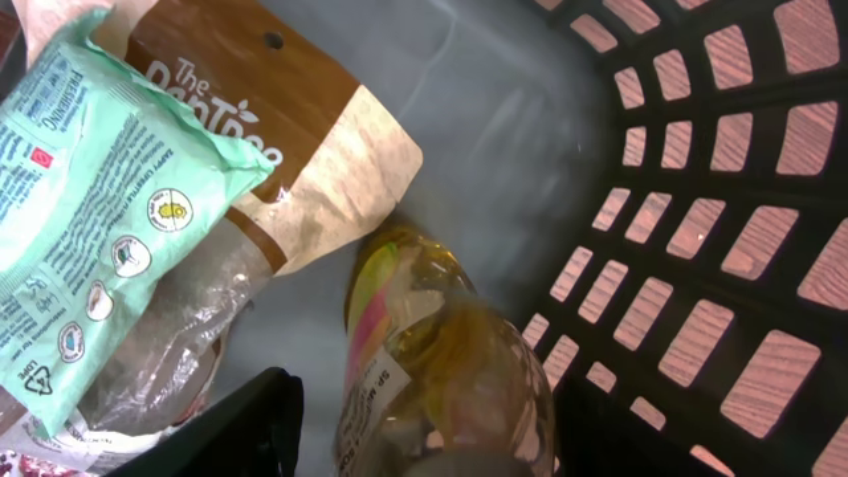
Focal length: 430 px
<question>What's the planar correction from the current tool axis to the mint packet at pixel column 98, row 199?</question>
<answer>9.9 centimeters to the left, 2.6 centimeters up.</answer>
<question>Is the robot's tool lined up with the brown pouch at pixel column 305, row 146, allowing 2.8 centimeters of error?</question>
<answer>No.</answer>
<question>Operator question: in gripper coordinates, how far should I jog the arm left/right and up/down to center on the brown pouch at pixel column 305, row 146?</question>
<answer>4.2 centimeters to the left, 3.4 centimeters up.</answer>
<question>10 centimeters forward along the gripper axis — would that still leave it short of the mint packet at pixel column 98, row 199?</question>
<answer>No.</answer>
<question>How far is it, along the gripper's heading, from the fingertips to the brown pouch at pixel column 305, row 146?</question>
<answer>8.3 centimeters.</answer>
